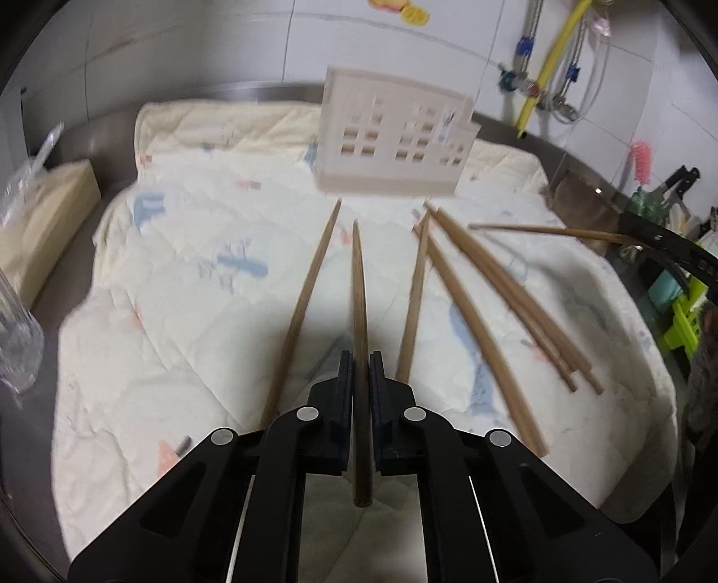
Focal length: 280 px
Along the camera's viewing axis, the white quilted cloth at (179,269) is 0.186 metres out.
For the spot at pixel (153,291) versus the spot at pixel (326,458), closer to the camera is the spot at pixel (326,458).
The spot at pixel (368,55) sits 0.294 metres from the camera.
The spot at pixel (411,416) is at a depth of 0.076 metres.
